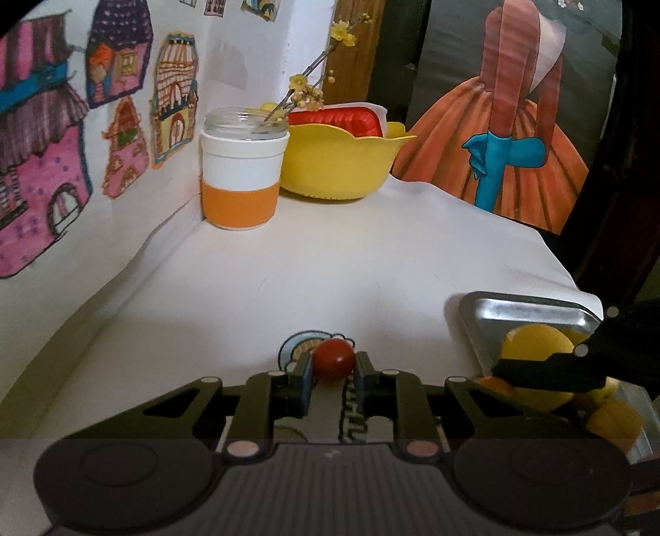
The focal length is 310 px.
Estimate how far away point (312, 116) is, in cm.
32.6
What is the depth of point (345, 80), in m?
0.41
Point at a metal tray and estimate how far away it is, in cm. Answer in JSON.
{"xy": [489, 315], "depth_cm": 23.4}
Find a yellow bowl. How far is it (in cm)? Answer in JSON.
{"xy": [326, 162], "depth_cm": 30.2}
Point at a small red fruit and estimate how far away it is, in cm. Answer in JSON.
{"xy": [333, 358], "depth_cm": 15.0}
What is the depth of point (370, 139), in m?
0.28
